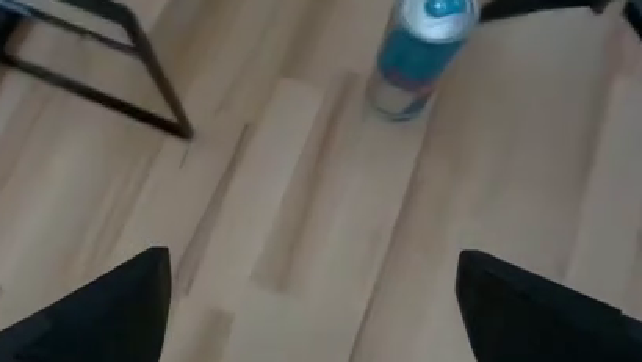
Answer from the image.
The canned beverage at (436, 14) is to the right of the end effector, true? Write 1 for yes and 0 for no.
1

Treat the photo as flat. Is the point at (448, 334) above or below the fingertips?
below

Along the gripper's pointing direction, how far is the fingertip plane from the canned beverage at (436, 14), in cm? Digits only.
23.0

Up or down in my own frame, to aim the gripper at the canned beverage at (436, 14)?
up

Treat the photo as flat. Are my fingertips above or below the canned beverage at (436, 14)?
below

